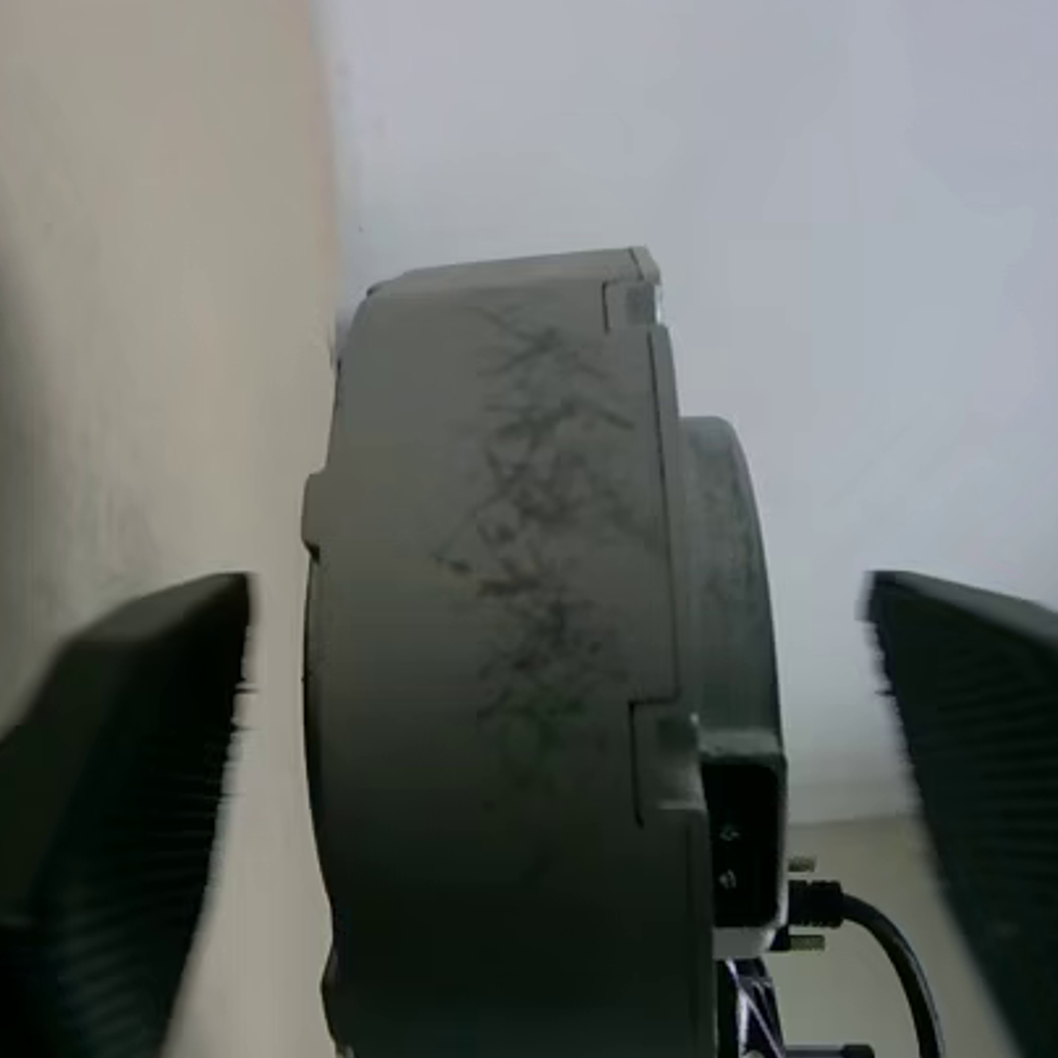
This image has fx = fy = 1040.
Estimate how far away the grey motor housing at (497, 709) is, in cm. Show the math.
Actual size ≈ 3.8 cm
Edges: (307, 725), (777, 687)
Apparent size = √((777 − 307)² + (725 − 687)²) = 472 px
Depth = focal length × actual size ÷ apparent size = 1040 × 3.8 ÷ 472 = 8.4 cm
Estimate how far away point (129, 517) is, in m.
0.260
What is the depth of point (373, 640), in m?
0.082
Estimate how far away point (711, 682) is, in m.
0.083
